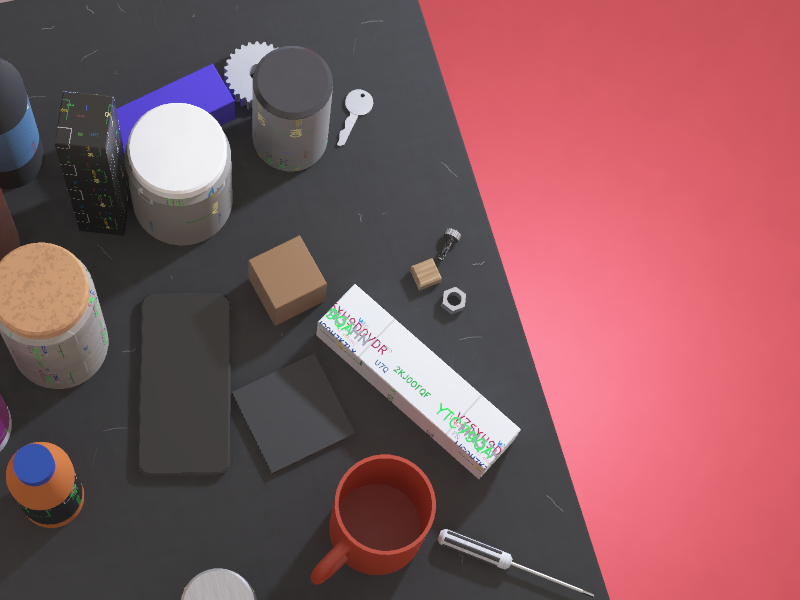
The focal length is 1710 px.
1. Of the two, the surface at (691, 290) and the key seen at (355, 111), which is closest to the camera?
the key seen at (355, 111)
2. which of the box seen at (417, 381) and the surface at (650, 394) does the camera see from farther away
the surface at (650, 394)
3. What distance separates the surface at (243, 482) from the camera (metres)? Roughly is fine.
approximately 1.4 metres
